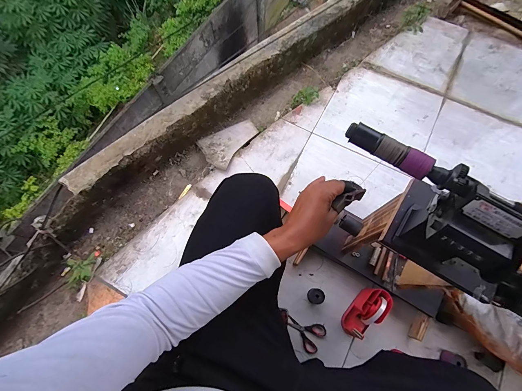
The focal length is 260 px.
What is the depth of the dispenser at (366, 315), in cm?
73.9
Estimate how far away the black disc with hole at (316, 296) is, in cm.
78.1
